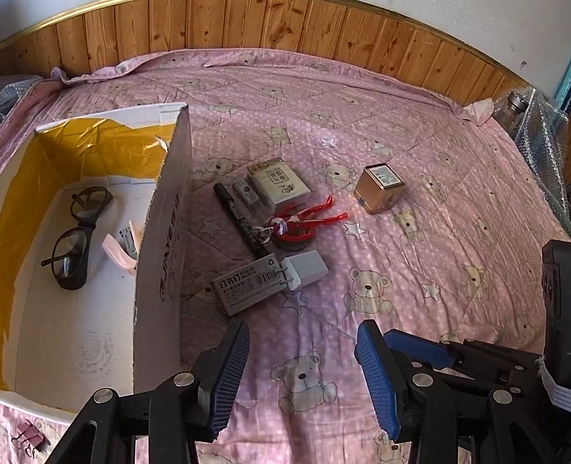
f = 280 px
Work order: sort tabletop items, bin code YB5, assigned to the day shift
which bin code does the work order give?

The bin code is YB5.

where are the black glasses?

Inside the open cardboard box

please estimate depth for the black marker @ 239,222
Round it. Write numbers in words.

thirteen inches

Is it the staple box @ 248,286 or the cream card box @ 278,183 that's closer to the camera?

the staple box

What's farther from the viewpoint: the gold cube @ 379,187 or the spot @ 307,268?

the gold cube

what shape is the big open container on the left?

Rectangular

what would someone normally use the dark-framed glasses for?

They're worn over the eyes to help with seeing or to protect them.

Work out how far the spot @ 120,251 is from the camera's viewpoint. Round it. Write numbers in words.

ten inches

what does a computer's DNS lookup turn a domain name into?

An IP address

